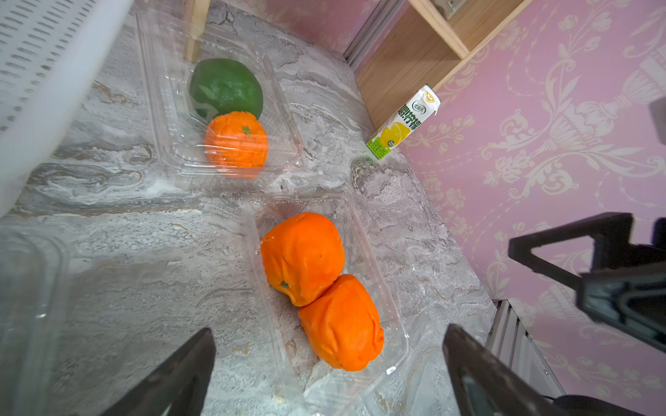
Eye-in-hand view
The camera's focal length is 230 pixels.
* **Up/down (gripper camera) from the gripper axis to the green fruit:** up
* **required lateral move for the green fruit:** left
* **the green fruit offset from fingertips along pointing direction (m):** 0.200
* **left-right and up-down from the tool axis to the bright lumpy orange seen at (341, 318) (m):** right by 0.009, then down by 0.076
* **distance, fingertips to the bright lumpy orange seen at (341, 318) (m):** 0.103
